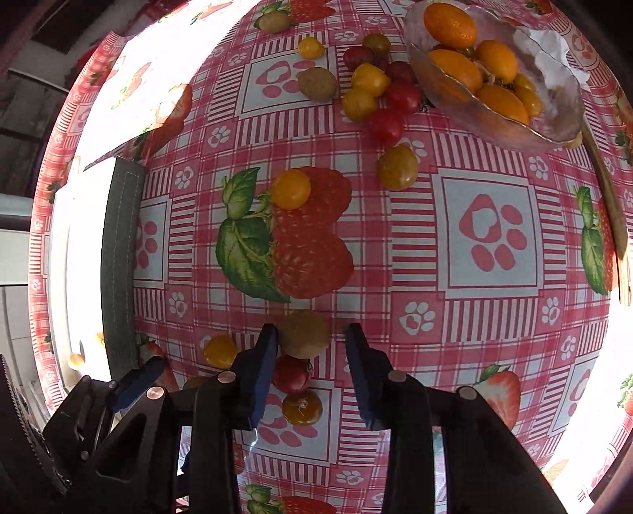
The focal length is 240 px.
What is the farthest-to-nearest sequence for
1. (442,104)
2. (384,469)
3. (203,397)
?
(384,469), (442,104), (203,397)

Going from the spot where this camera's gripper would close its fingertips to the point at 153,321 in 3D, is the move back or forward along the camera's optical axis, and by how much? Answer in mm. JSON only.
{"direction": "forward", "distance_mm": 33}

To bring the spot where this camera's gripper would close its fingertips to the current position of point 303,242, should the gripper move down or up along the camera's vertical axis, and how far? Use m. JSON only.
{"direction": "up", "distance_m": 0.051}

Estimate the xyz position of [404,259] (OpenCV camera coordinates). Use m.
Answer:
(0.049, -0.005, 0.121)

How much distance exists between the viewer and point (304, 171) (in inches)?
5.27

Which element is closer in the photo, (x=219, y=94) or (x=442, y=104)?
(x=442, y=104)

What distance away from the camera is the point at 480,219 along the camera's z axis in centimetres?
11.0

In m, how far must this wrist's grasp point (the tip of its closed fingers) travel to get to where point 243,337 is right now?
0.045

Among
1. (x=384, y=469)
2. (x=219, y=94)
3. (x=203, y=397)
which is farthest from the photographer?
(x=219, y=94)

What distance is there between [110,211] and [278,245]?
13.8 centimetres

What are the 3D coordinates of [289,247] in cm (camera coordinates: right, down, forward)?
(-1.2, -1.3, 13.6)

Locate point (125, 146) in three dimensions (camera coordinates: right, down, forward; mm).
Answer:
(-203, -135, 182)

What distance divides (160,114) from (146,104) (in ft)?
0.161

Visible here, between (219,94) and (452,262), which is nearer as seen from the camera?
(452,262)

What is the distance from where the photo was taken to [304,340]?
11.8 centimetres

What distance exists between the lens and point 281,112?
13.8 cm

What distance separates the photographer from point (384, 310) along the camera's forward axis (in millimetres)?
123

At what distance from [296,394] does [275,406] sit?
3.0cm

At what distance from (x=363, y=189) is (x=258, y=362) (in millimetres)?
101

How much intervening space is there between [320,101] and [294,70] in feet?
0.158

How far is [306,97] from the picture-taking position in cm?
13.4

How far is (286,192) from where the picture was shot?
0.120 m

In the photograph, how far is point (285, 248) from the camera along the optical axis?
0.447 ft

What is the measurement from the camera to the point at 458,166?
0.369 ft

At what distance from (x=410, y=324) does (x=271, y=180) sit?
0.115m

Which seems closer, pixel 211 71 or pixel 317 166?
pixel 317 166

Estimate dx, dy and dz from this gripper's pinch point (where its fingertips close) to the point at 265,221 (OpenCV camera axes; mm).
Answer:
(-27, -65, 10)
